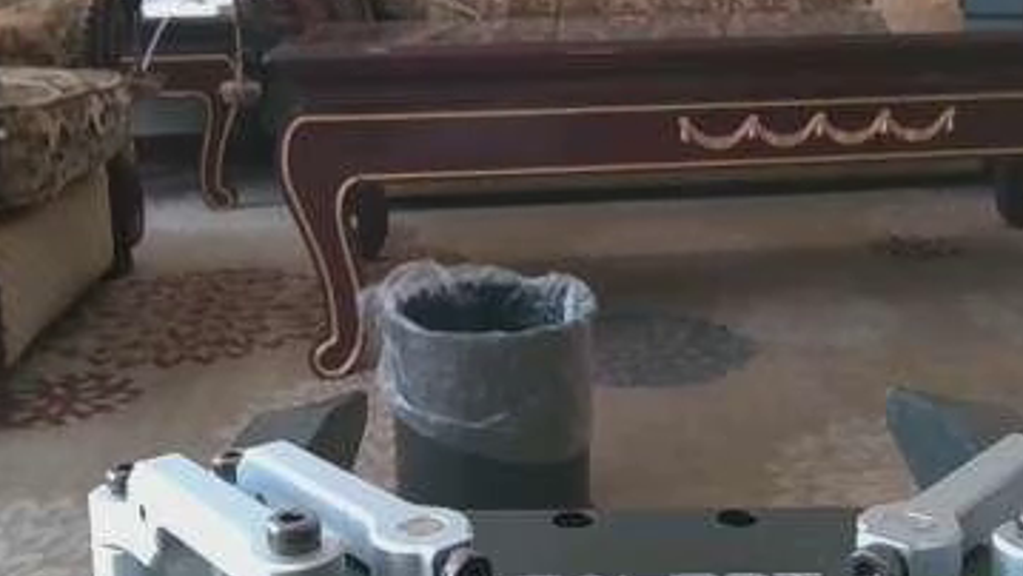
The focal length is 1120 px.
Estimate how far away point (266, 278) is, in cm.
219.4
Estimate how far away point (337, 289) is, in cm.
164.6
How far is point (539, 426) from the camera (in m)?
1.097
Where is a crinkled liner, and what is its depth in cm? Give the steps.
Position in the image: (483, 346)
Endpoints: (381, 359), (592, 365)
Apparent size = √((592 - 381)² + (365 - 359)²) = 211 px
Actual size ≈ 21.2 cm
Distance = focal length · actual size / apparent size = 1120 · 21.2 / 211 = 112.5 cm
